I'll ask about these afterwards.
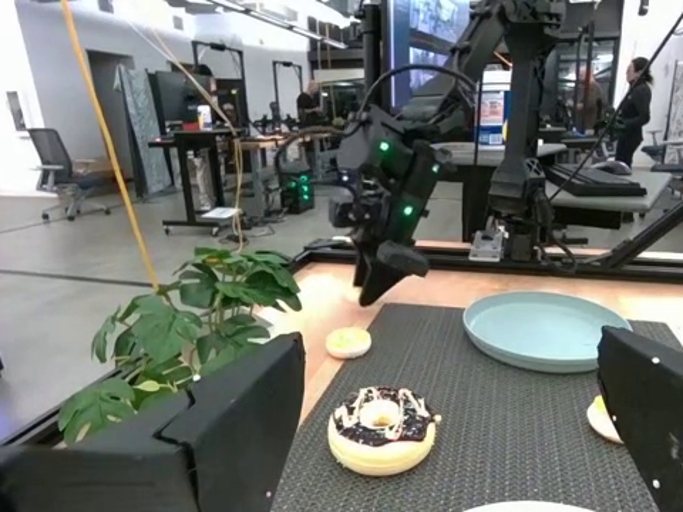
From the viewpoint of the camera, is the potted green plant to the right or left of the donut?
left
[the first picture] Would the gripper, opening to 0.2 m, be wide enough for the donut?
Yes.
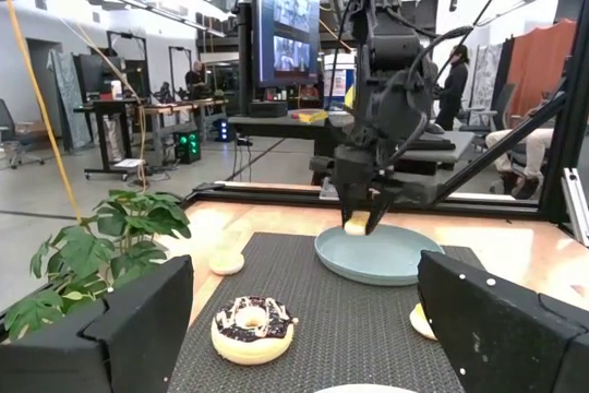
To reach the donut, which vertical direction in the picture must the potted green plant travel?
down
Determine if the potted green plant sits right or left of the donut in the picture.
left
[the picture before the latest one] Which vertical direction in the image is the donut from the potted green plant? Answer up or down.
down
